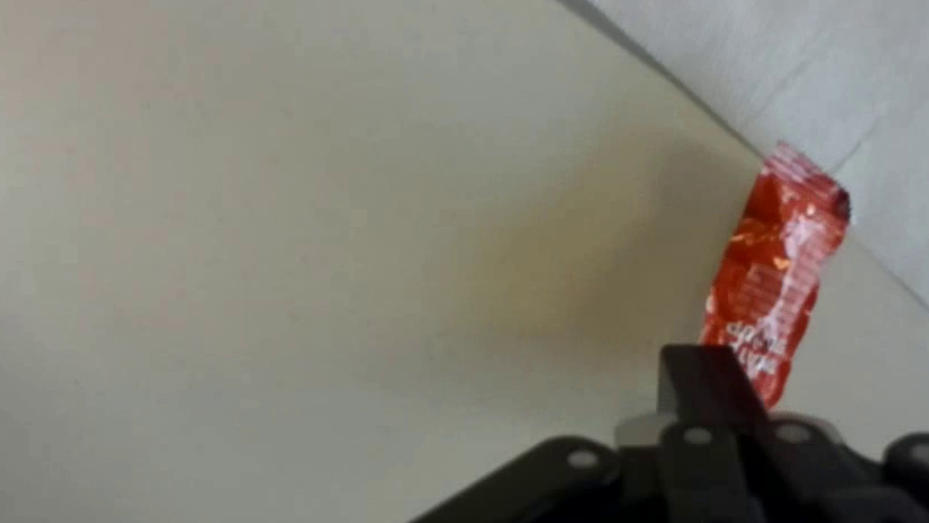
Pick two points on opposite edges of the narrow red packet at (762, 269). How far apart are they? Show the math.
True size ≈ 2.2 cm
Edges: (723, 254), (817, 291)
Size in pixels = √((817 − 723)² + (291 − 254)²) = 101 px
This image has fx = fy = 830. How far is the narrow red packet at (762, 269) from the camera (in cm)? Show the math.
Distance = focal length × true size / size in pixels = 830 × 2.2 / 101 = 18.1 cm
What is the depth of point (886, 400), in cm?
21.0
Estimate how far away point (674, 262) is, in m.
0.19
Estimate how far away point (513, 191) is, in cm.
18.0
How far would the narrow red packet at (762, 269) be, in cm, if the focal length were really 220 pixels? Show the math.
Distance = focal length × true size / size in pixels = 220 × 2.2 / 101 = 4.8 cm
